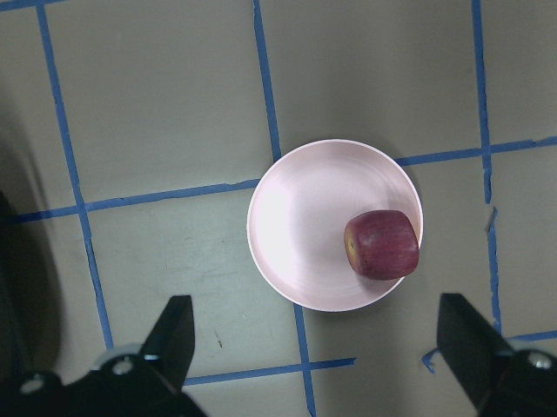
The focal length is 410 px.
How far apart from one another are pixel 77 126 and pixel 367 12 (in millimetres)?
354

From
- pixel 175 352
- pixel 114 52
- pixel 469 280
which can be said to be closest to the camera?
pixel 175 352

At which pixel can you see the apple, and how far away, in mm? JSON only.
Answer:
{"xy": [381, 245], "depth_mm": 408}

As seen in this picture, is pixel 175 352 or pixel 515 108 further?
pixel 515 108

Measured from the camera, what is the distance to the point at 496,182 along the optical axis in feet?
1.555

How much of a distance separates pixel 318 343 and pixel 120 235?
10.80 inches

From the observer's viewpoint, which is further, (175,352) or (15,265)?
(15,265)

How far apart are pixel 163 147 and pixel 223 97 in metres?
0.090

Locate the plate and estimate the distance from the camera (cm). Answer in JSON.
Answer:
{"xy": [296, 225], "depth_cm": 47.9}

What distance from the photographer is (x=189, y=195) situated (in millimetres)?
480

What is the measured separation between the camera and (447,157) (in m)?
0.470

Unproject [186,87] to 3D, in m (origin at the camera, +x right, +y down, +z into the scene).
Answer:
(-0.112, -0.136, 0.462)

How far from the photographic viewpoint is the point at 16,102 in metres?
0.466

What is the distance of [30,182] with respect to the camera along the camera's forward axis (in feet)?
1.571

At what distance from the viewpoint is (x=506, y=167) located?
1.547 ft

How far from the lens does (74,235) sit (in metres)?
0.488

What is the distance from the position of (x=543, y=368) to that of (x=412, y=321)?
428 mm

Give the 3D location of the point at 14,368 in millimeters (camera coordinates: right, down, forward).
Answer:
(-316, 189, 471)

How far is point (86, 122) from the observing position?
0.469 meters
